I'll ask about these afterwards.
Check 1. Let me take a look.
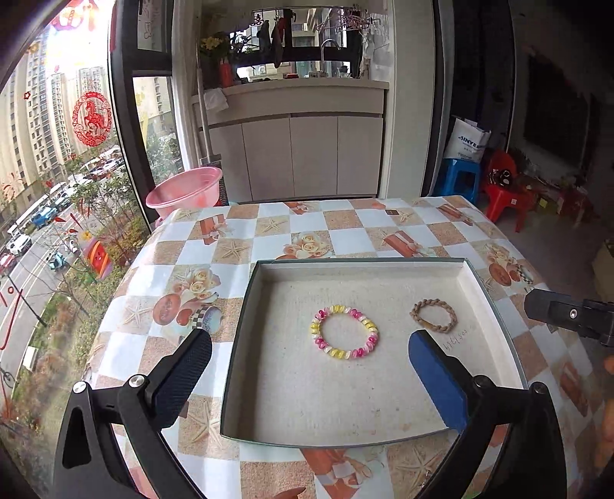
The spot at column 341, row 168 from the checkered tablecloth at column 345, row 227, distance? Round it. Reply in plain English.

About 119cm, straight-line.

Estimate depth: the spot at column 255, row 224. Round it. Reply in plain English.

Roughly 42cm.

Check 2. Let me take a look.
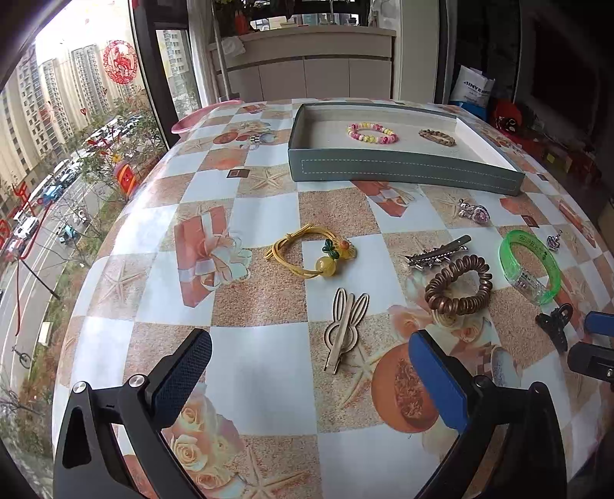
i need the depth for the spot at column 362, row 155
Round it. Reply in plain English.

The depth is 20cm.

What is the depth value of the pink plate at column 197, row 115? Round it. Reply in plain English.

Depth: 102cm.

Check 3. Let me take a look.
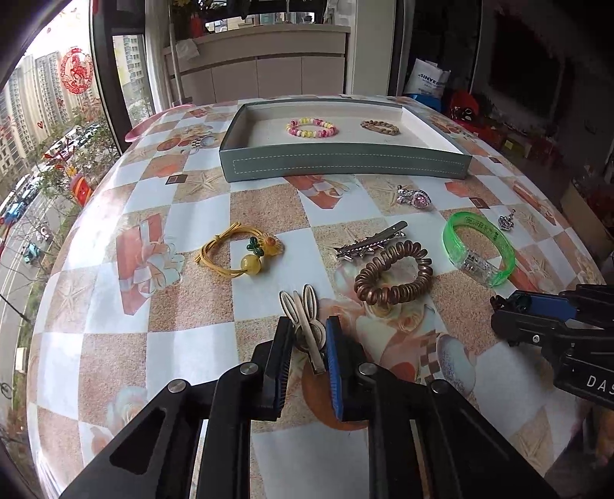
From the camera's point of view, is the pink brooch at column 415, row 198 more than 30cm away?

No.

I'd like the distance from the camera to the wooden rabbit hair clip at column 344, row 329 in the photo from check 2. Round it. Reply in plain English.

13cm.

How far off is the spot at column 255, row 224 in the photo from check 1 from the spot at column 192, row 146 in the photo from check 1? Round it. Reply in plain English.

Roughly 121cm in a straight line.

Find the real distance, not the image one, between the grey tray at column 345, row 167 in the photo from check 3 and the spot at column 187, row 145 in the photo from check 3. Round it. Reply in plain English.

roughly 24cm

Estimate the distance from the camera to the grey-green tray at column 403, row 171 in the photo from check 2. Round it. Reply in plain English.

It's about 21cm away.

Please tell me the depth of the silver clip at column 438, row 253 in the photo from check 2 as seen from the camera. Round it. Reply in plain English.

The camera is 16cm from the silver clip at column 438, row 253 in the photo from check 2.

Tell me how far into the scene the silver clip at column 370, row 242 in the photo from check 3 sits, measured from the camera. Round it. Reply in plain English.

The depth is 17cm.

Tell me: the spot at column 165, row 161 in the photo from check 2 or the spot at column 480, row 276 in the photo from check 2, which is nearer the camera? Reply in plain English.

The spot at column 480, row 276 in the photo from check 2 is nearer the lens.

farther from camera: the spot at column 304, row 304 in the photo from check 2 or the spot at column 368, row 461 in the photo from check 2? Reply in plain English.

The spot at column 304, row 304 in the photo from check 2 is farther.

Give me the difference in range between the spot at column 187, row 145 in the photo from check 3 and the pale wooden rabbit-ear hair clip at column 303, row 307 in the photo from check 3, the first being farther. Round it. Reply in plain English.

My estimate is 15cm.

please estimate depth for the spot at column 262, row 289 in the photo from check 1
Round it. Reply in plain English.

Roughly 29cm from the viewpoint.

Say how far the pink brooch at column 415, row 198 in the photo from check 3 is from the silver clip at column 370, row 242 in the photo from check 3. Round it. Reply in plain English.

approx 7cm

